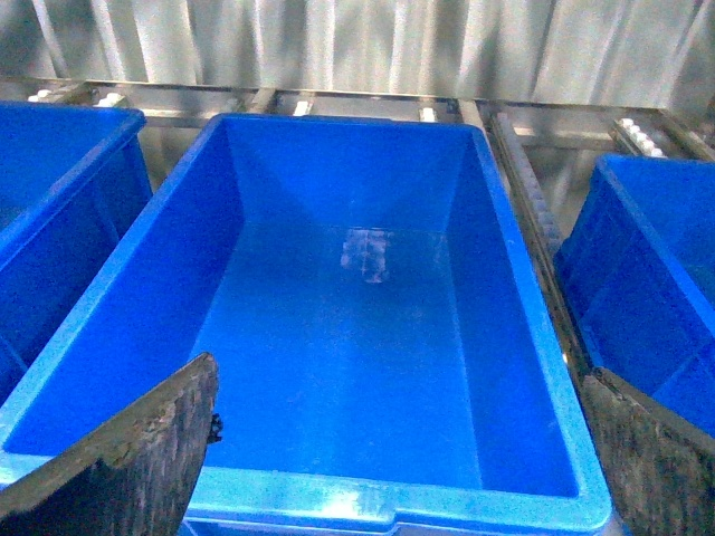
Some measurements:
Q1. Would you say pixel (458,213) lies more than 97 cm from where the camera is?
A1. No

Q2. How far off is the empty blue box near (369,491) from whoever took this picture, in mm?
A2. Estimated at 217 mm.

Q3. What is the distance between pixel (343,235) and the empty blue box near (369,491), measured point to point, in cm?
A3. Approximately 49.2 cm.

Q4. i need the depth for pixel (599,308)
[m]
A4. That's 0.506 m.

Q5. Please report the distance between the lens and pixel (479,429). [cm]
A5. 42.1 cm or so.

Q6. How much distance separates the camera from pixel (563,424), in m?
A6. Depth: 0.259 m.

